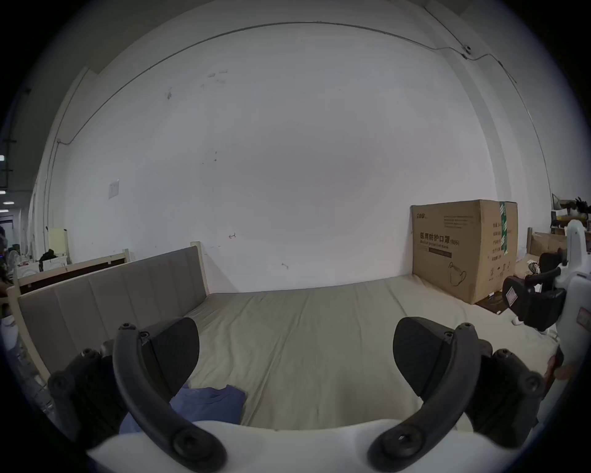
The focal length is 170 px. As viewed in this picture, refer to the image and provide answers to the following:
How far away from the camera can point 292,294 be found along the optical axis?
3.404 feet

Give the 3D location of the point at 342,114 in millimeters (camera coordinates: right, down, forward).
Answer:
(332, -867, 1016)

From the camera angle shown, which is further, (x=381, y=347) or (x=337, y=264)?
(x=337, y=264)

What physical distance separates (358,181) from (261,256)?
2.631ft

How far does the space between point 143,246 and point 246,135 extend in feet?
4.086

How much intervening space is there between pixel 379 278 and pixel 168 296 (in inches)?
50.85

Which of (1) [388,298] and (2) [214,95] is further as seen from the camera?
(2) [214,95]

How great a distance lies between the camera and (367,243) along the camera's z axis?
3.601 ft

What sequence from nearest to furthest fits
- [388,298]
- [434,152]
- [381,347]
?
[381,347] → [388,298] → [434,152]

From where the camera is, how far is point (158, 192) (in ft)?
3.570

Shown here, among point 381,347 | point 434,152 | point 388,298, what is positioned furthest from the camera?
point 434,152

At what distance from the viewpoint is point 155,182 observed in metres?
1.081

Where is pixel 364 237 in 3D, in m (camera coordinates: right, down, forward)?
(0.449, 0.001, 1.095)

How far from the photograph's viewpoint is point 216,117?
1030 mm

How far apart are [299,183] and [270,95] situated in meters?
0.733

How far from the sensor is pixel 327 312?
765 mm

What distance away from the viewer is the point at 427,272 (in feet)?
3.003

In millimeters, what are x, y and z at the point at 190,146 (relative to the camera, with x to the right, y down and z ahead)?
(-790, -688, 1054)

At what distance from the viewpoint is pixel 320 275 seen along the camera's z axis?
1119mm

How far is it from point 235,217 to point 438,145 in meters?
1.704

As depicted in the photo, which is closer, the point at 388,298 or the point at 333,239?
the point at 388,298

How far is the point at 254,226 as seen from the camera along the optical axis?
1.100 metres

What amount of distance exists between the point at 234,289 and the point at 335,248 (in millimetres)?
742
